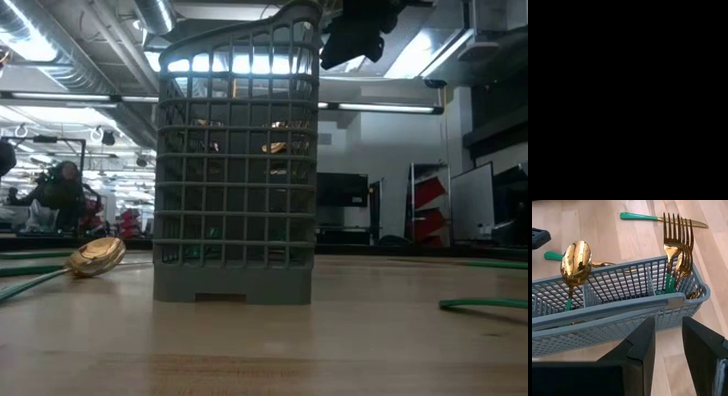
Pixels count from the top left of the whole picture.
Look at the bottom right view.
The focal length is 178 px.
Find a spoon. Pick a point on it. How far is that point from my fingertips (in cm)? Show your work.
Where the fingertips would meet: pixel (669, 327), depth ~ 10.9 cm
Spoon: pixel (575, 262), depth ~ 26.0 cm
Forward = object depth - fingertip depth = 26.0 - 10.9 = 15.1 cm
Right of the fingertips ~ -12.3 cm
Down from the fingertips ~ -6.9 cm
Straight-line distance = sqrt(forward**2 + right**2 + down**2) = sqrt(15.1**2 + (-12.3)**2 + (-6.9)**2) = 20.7 cm
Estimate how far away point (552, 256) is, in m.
0.428
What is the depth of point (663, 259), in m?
0.272
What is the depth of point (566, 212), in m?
0.491
